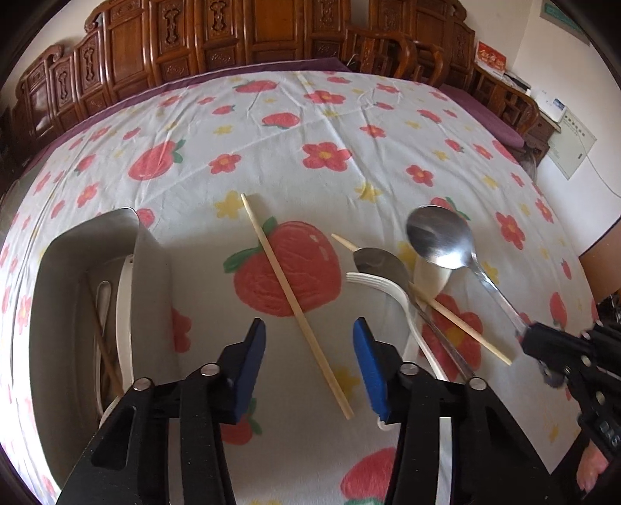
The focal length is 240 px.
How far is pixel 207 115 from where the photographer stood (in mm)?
284

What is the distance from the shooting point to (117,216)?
0.127 m

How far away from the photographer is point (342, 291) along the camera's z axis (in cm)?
16.6

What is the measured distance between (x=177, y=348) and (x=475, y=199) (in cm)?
33.5

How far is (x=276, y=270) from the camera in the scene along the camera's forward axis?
6.65 inches

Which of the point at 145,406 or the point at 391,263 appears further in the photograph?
the point at 391,263

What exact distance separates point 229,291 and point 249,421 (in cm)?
8.9

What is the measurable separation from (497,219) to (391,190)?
0.149 metres

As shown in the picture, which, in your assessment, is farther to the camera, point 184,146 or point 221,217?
point 184,146

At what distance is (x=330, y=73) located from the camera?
1.332 ft

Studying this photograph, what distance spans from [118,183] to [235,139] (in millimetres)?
159

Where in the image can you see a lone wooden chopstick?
(295,307)

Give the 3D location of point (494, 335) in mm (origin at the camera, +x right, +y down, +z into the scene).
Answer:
(158, 61, 153)

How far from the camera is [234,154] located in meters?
0.233

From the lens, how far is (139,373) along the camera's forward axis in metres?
0.084

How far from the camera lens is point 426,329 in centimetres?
15.6

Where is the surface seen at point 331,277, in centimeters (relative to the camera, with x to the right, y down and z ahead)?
(1.5, 0.9, 17.1)

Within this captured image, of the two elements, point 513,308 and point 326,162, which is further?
point 326,162

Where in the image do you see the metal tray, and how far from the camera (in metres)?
[151, 280], 0.126 metres

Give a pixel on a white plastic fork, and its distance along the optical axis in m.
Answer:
(372, 280), 0.160 m
